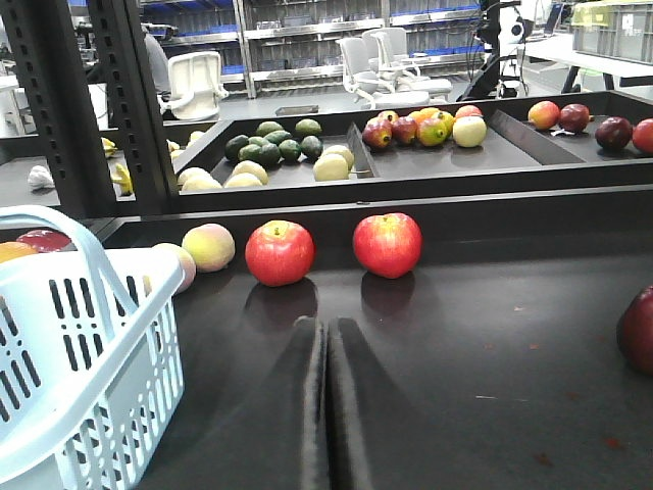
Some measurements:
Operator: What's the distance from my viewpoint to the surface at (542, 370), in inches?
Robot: roughly 21 in
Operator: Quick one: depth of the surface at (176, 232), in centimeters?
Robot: roughly 85 cm
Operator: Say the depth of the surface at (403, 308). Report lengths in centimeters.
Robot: roughly 65 cm
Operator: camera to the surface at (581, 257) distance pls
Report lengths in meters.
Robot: roughly 0.74 m
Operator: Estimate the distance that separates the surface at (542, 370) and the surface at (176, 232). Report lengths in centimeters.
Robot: roughly 59 cm
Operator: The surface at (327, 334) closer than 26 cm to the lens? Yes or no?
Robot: yes
